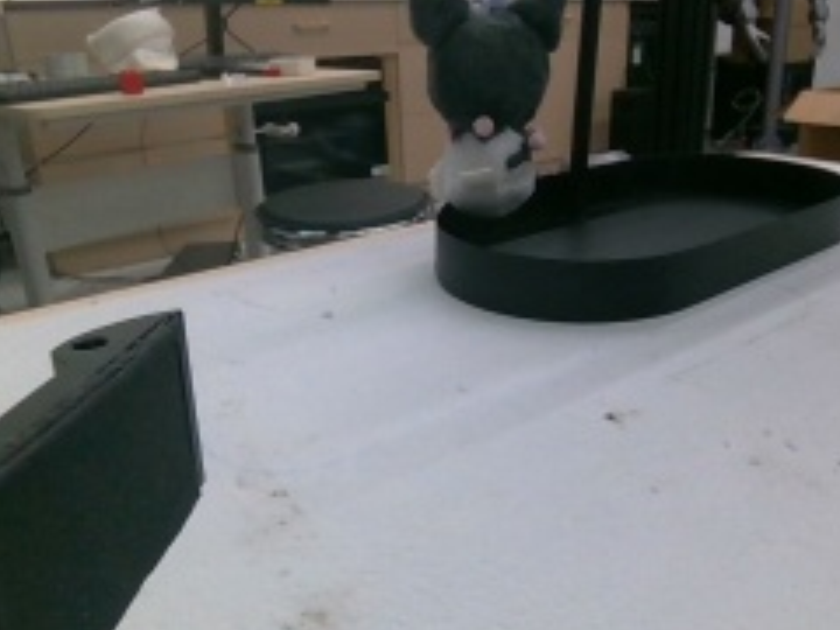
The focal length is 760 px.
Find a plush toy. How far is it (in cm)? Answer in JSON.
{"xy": [491, 43], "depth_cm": 36.4}
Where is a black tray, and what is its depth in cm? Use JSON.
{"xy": [635, 236], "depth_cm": 46.5}
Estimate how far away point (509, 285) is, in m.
0.344
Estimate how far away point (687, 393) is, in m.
0.276
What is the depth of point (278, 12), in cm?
236.0
